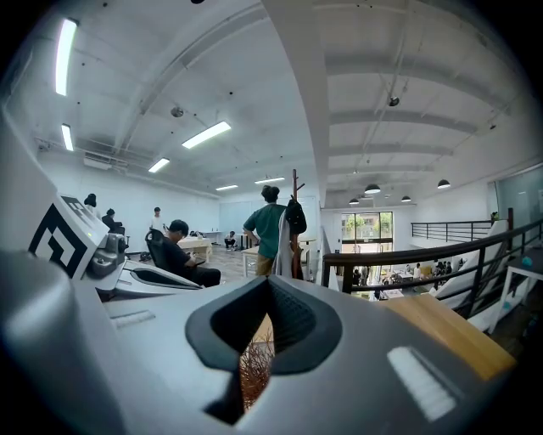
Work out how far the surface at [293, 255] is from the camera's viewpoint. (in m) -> Roughly 1.142 m.
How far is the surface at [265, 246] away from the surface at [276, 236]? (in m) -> About 0.178 m apart.
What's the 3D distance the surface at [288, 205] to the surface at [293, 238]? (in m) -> That's roughly 0.306 m.
